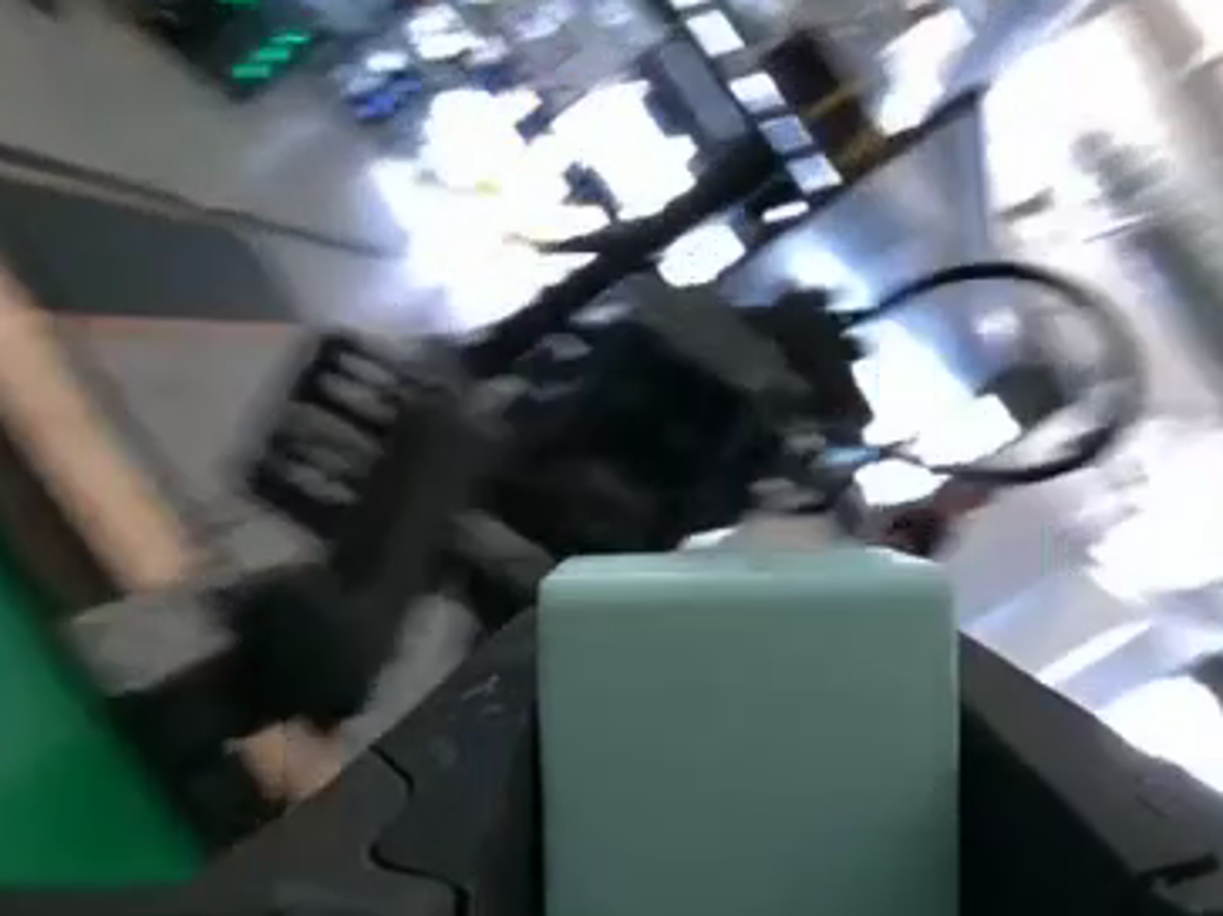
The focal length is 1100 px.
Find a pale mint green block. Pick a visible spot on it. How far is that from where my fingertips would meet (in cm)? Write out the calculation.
Where the fingertips would meet: at (719, 683), depth ≈ 11.0 cm
Pale mint green block: at (749, 668), depth ≈ 7.8 cm
Forward = object depth - fingertip depth = 7.8 - 11.0 = -3.2 cm
Right of the fingertips ≈ -0.1 cm
Down from the fingertips ≈ -0.6 cm
Distance = √(forward² + right² + down²) = √((-3.2)² + (-0.1)² + (-0.6)²) = 3.3 cm
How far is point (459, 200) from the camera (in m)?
5.28
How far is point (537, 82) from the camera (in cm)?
497.3
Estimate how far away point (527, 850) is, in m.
0.08
